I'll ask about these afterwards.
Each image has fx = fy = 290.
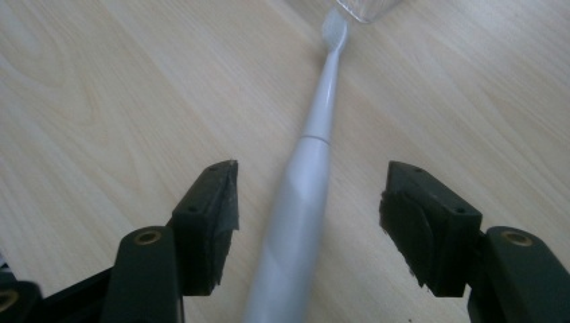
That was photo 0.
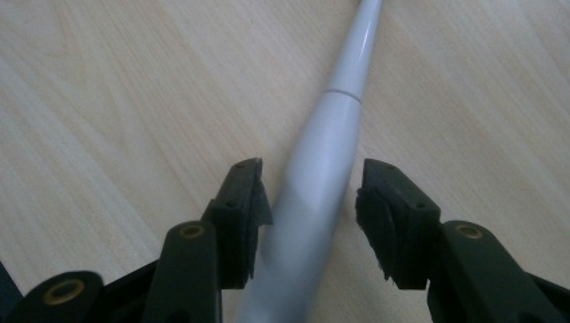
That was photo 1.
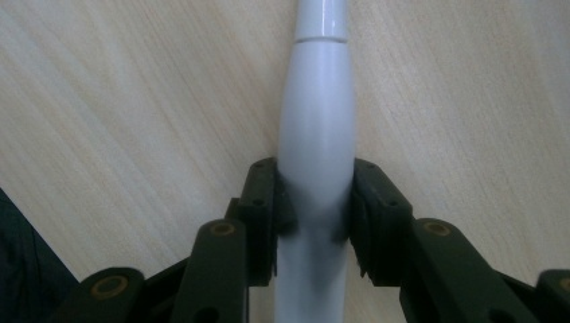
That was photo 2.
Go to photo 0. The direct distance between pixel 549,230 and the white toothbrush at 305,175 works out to 135 mm.
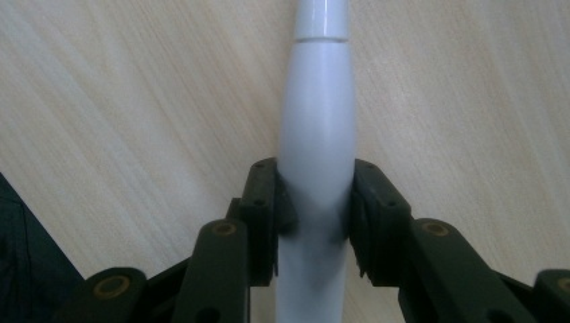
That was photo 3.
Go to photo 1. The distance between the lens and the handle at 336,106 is 96 mm.
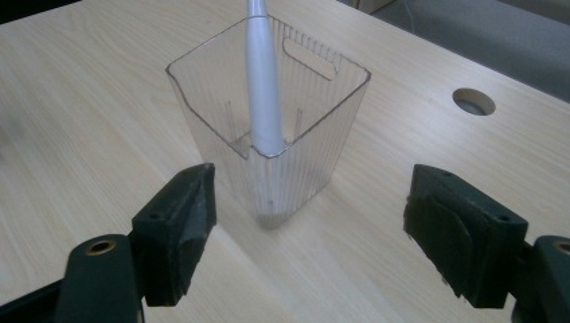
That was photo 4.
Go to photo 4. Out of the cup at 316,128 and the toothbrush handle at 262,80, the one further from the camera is the toothbrush handle.
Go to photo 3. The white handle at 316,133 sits 84 mm from the camera.
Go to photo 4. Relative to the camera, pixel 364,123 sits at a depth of 323 mm.
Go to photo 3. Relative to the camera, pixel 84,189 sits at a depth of 125 mm.
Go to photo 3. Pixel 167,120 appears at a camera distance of 119 mm.
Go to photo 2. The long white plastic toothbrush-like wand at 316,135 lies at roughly 82 mm from the camera.
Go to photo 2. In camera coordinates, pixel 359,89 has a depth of 104 mm.
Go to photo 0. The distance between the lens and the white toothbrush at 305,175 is 144 mm.
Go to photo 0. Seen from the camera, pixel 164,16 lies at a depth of 181 mm.
